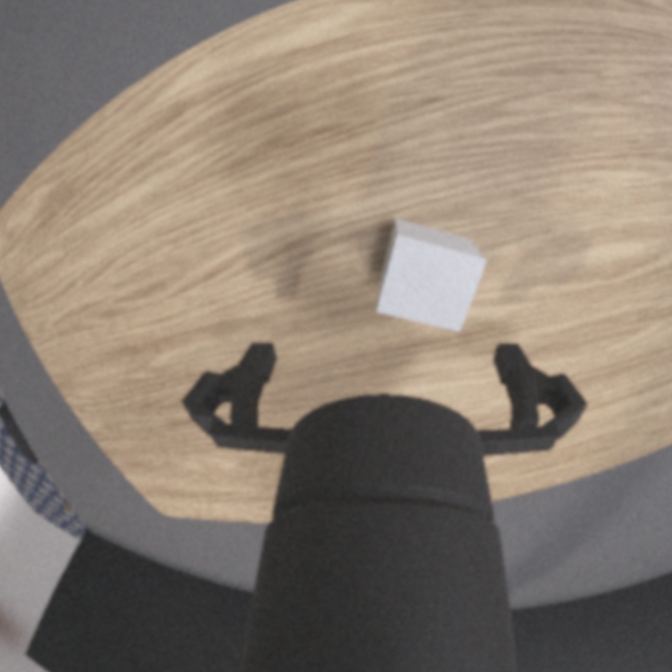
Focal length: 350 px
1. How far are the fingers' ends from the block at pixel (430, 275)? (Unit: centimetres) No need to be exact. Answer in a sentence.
The straight-line distance between the gripper tips and the block at pixel (430, 275) is 4 centimetres.
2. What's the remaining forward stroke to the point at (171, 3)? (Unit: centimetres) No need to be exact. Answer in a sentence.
The forward offset of the point at (171, 3) from the gripper's fingertips along the approach axis is 5 centimetres.
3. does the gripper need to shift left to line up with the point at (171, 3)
yep
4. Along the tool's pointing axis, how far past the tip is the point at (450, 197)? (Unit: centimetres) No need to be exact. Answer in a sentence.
Only counting the approach direction, the point at (450, 197) is forward of the fingertip plane by 3 centimetres.
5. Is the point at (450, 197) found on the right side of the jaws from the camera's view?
yep
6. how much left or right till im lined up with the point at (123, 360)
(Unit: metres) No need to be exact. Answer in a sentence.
The off-center distance of the point at (123, 360) from the gripper centerline is 0.17 metres left.
